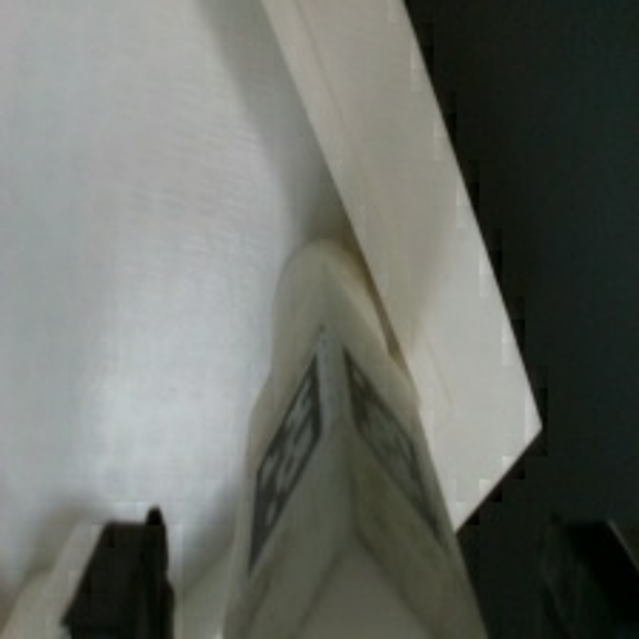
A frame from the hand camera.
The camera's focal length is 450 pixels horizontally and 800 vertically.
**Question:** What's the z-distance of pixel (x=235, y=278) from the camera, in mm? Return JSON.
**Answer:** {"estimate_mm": 142}

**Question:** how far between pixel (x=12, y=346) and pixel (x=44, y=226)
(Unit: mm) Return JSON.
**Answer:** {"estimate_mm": 25}

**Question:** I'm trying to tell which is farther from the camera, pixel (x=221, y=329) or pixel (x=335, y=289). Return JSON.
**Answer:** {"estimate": "pixel (x=221, y=329)"}

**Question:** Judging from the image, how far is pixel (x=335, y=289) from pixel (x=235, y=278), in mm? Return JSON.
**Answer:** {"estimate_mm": 44}

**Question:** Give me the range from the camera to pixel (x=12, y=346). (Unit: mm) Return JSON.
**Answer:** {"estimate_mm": 139}

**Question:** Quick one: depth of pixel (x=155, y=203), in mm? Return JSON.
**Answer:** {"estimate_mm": 135}

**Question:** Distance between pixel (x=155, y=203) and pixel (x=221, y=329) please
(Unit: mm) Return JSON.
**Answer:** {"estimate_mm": 29}

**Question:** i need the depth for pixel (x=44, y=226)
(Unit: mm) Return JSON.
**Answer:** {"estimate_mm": 133}

